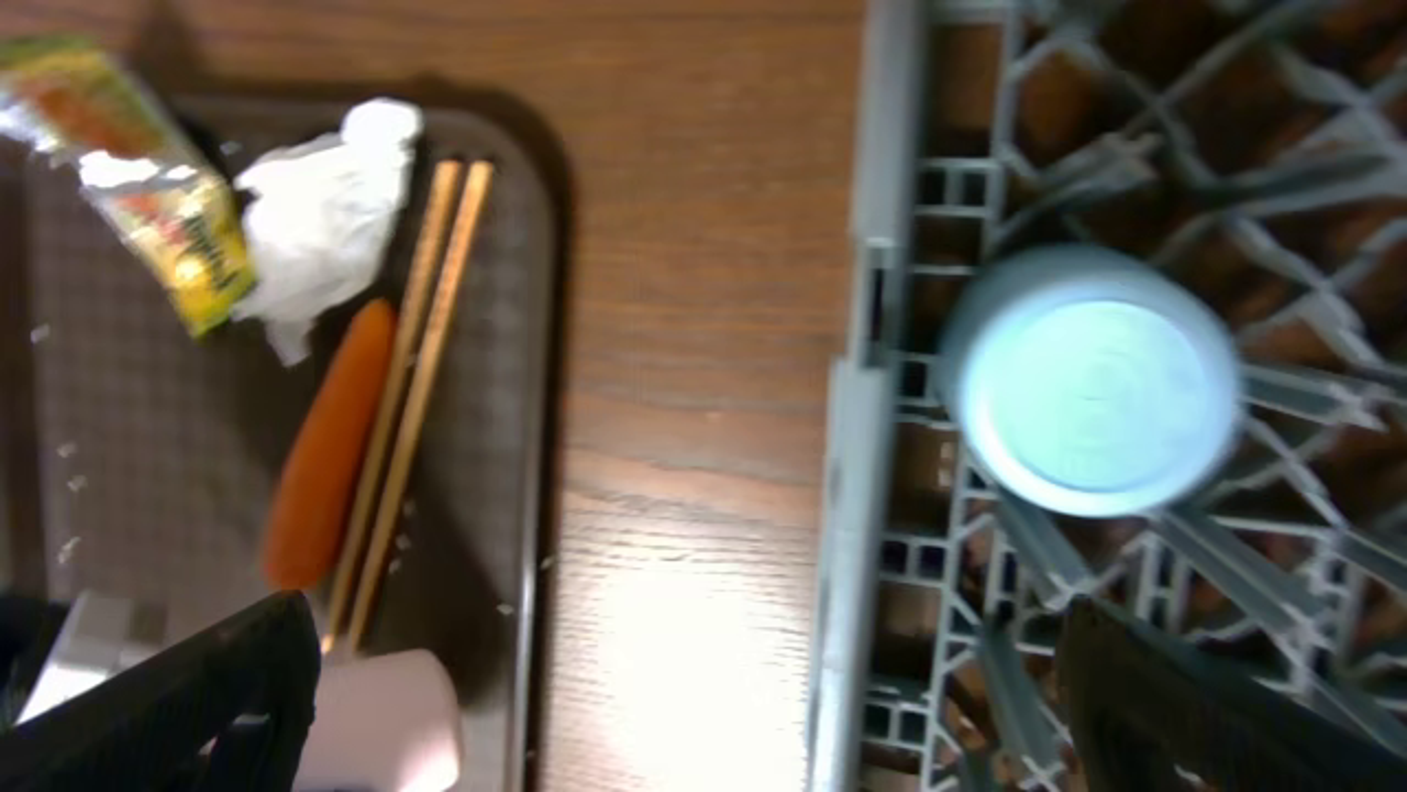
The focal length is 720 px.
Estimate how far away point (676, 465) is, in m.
0.30
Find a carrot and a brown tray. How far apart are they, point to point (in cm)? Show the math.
Carrot: pixel (304, 526), depth ≈ 31.1 cm
Brown tray: pixel (148, 416), depth ≈ 35.1 cm
Offset in the image plane ≈ 11.1 cm
Depth offset = 35.1 - 31.1 = 4.0 cm
Distance = √(offset in the image plane² + depth offset²) = √(11.1² + 4.0²) = 11.8 cm
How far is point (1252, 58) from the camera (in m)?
0.22
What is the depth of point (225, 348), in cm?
33.4
